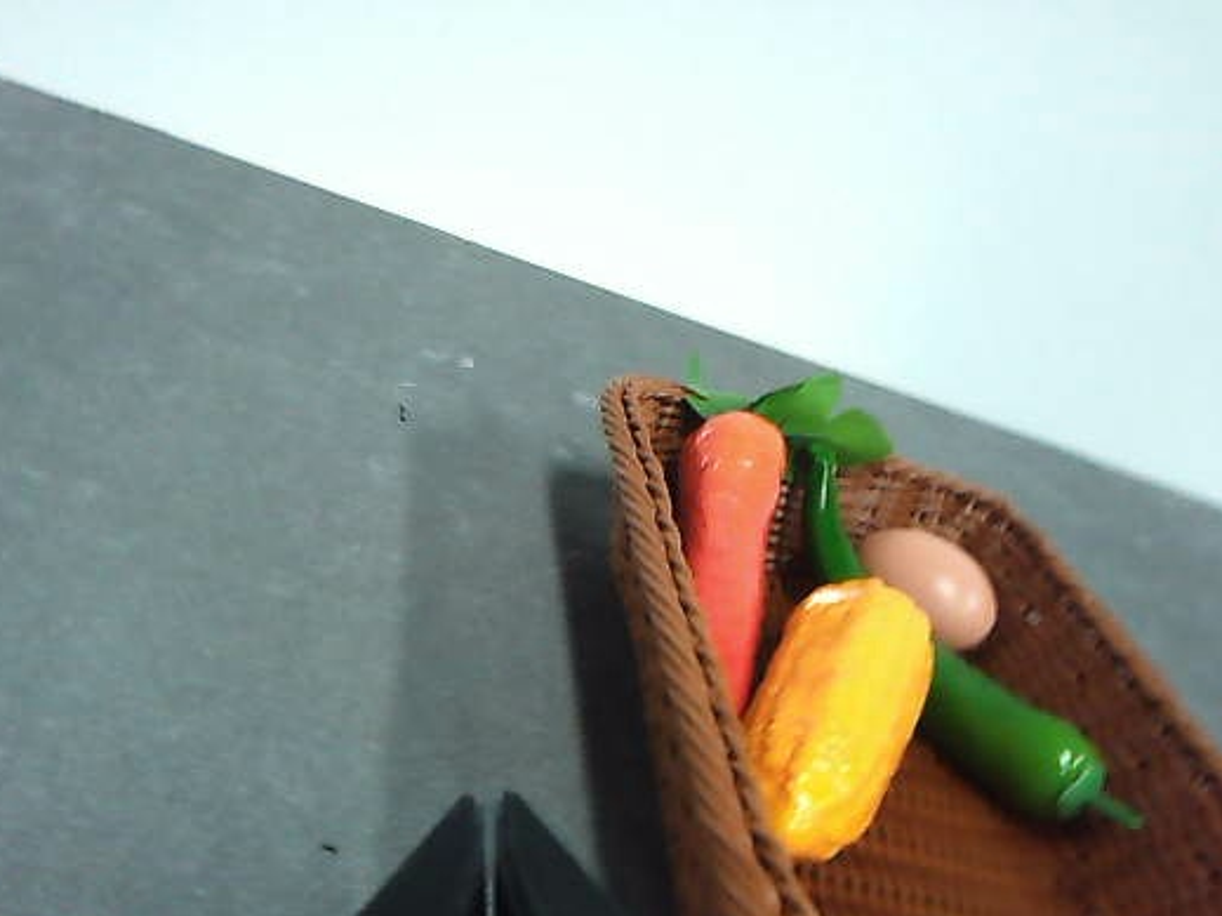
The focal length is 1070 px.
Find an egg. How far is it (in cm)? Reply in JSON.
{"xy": [931, 585], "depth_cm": 41.5}
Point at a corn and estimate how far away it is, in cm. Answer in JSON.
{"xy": [839, 709], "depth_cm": 29.3}
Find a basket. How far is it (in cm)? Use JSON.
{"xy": [709, 801], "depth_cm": 23.5}
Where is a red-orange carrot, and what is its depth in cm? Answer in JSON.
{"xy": [733, 530], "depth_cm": 37.0}
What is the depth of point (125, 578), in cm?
32.4
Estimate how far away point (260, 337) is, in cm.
49.1
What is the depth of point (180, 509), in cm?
36.1
